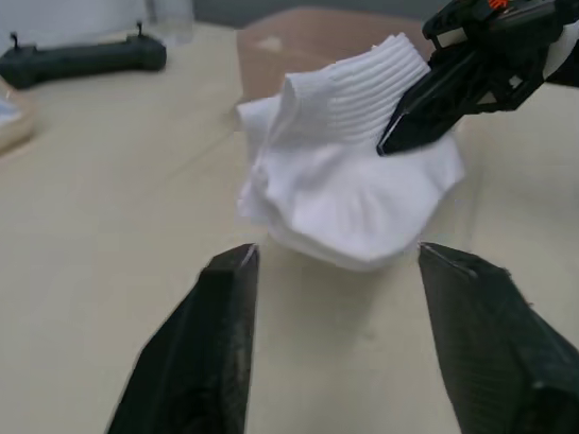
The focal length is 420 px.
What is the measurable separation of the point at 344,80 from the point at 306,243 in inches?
2.85

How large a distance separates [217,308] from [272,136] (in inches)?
4.24

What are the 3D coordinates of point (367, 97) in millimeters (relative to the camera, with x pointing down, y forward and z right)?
(-54, 190, 35)

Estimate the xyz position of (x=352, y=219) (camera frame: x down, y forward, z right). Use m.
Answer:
(0.001, 0.175, 0.026)

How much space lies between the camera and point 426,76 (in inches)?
8.01

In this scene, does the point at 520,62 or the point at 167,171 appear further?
the point at 167,171

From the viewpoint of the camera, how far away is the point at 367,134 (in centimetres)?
19.5

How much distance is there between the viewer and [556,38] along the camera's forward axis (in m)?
0.20

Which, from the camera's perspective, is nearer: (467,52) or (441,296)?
(441,296)

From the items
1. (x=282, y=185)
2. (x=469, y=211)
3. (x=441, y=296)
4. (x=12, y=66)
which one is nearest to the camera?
(x=441, y=296)

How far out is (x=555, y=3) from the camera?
0.19 m

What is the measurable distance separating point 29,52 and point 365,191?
2.055ft

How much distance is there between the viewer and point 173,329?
67 millimetres

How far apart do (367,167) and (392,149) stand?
2.0 cm

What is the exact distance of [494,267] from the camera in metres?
0.07

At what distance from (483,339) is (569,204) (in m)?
0.37

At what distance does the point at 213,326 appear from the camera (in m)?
0.07

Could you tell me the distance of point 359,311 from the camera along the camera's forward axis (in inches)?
10.81

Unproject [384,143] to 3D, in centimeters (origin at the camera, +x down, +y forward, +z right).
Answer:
(-3.4, 19.7, 4.5)

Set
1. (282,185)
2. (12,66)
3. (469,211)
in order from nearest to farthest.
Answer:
(282,185) < (469,211) < (12,66)

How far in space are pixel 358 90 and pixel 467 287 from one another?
0.437 ft

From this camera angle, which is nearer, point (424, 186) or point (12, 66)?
point (424, 186)

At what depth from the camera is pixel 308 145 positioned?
6.86 inches
